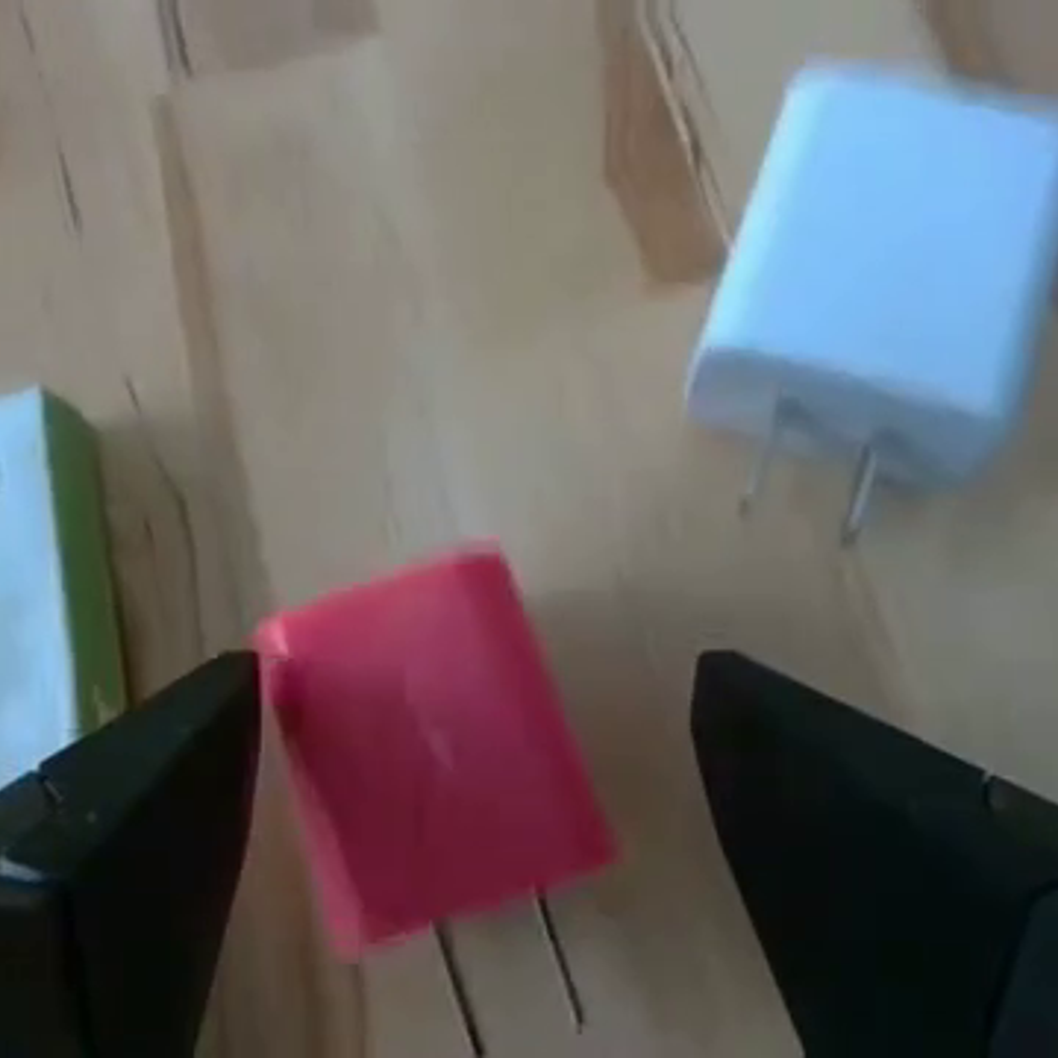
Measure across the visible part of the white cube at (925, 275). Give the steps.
True span ≈ 3.6 cm
Edge pixels: (745, 222), (1044, 310)
Span in the image = √((1044 - 745)² + (310 - 222)²) = 312 px
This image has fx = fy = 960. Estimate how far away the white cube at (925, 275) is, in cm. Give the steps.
Depth = focal length · true span / span in the image = 960 · 3.6 / 312 = 11.1 cm
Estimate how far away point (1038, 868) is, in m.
0.060
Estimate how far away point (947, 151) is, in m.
0.118
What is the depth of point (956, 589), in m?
0.133
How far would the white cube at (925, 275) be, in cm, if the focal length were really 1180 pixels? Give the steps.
Depth = focal length · true span / span in the image = 1180 · 3.6 / 312 = 13.6 cm
